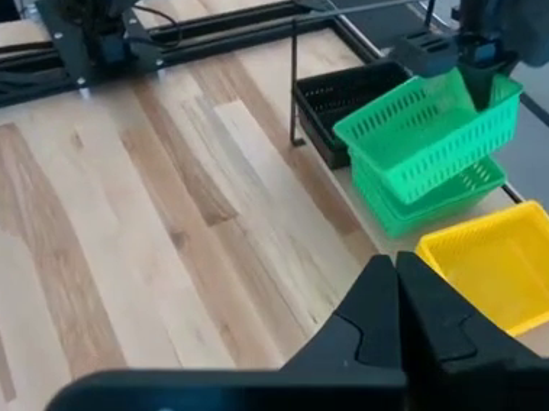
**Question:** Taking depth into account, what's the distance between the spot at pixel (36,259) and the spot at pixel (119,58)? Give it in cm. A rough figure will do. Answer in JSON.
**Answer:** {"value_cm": 31}

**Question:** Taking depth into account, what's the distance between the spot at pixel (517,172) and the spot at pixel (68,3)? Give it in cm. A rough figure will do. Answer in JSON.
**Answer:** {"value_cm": 174}

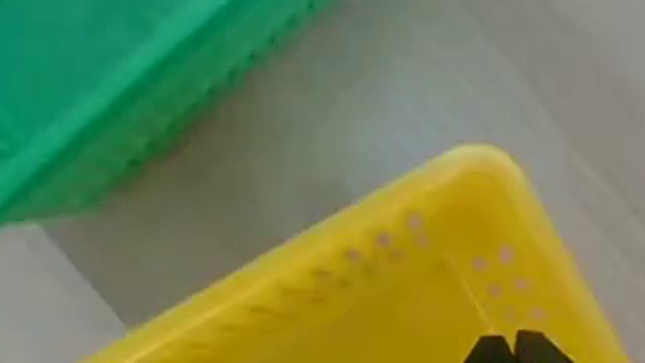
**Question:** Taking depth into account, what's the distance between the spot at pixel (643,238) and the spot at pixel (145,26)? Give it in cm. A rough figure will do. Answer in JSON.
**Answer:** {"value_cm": 16}

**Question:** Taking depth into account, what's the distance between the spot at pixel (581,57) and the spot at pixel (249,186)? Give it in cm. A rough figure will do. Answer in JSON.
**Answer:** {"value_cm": 11}

